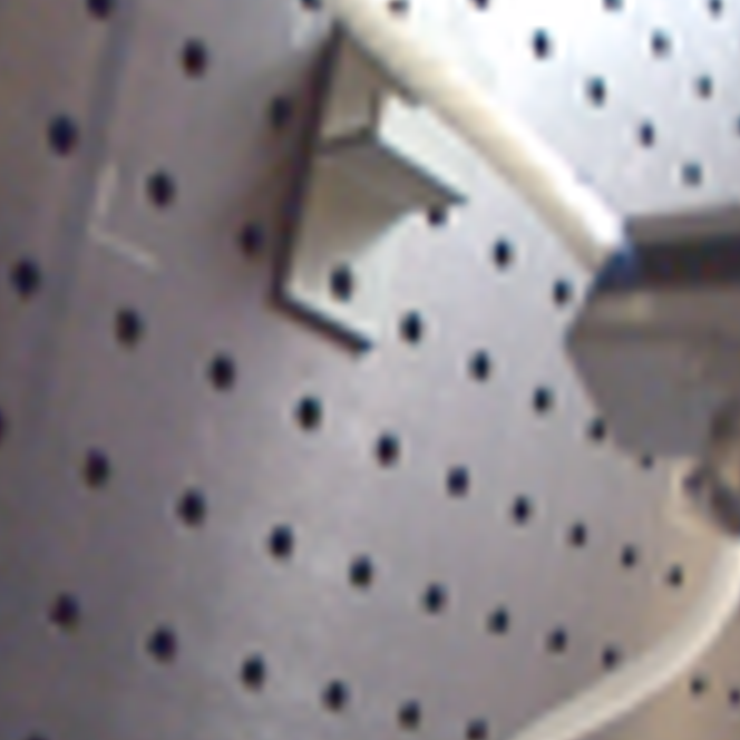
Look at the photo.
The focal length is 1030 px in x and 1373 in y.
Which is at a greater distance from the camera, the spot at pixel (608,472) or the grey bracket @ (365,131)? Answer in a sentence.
I'd go with the spot at pixel (608,472).

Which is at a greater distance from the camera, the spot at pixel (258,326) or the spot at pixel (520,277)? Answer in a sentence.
I'd go with the spot at pixel (520,277).

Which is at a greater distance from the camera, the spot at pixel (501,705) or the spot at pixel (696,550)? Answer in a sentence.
I'd go with the spot at pixel (696,550).

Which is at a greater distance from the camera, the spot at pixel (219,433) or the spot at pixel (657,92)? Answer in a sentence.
I'd go with the spot at pixel (657,92).

